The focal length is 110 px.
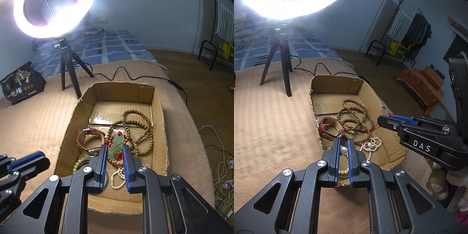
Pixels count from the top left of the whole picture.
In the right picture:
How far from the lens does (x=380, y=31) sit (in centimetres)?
162.1

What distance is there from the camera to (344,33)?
4.599 feet

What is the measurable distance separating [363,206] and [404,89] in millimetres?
1602

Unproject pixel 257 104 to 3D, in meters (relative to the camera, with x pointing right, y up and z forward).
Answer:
(-0.247, 0.033, 0.216)

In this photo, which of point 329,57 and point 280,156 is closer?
point 280,156

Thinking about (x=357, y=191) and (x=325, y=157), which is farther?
(x=357, y=191)

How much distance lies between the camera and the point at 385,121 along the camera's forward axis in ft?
0.539

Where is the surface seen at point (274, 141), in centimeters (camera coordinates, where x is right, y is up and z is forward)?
(-15.8, -5.2, 18.8)

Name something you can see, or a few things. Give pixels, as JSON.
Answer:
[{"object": "large pearl", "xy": [344, 149]}, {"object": "pearl necklace", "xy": [371, 145]}, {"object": "red-strapped watch", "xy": [327, 130]}]

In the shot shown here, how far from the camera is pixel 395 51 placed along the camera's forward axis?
5.408 feet

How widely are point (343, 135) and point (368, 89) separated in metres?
0.162

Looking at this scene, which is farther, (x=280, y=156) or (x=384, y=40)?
(x=384, y=40)

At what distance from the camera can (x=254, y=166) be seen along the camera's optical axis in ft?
0.450

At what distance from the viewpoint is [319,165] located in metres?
0.078

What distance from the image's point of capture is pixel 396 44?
157.3 centimetres

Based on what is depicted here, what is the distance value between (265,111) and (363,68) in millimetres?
1370

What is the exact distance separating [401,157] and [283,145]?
0.254 m

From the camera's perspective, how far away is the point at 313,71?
0.384m
